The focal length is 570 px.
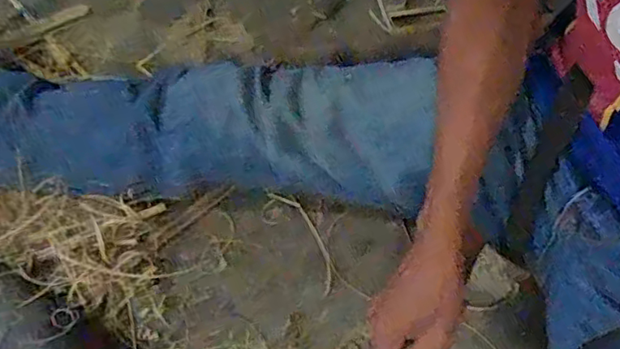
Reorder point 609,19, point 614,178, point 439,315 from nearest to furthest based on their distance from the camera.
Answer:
point 609,19, point 614,178, point 439,315

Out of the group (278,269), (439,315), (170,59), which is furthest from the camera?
(170,59)

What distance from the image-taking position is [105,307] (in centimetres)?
67.2

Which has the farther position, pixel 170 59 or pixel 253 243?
pixel 170 59

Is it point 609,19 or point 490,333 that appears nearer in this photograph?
point 609,19

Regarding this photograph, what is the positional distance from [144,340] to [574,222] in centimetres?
47.5

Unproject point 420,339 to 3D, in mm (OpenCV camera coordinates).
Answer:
(93, 136, 471)

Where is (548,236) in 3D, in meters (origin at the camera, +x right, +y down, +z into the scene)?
(0.190, 0.050, 0.436)

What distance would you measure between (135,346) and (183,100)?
0.889 ft

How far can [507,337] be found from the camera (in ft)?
1.917

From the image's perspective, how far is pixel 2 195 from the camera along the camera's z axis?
76.0cm

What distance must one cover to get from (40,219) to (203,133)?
0.780 feet

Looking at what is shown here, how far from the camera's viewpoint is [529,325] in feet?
1.912

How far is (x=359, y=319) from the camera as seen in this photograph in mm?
628

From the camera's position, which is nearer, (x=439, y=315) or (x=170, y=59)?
(x=439, y=315)

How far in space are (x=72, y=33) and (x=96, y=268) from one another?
377mm

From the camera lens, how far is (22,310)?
0.647 m

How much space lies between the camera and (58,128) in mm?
715

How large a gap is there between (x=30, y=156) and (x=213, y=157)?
0.841ft

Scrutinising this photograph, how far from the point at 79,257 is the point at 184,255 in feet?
0.359

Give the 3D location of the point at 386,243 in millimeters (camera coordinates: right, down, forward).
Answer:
(89, 78, 650)

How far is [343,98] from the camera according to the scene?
1.781ft

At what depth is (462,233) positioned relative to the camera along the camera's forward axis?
47.1cm
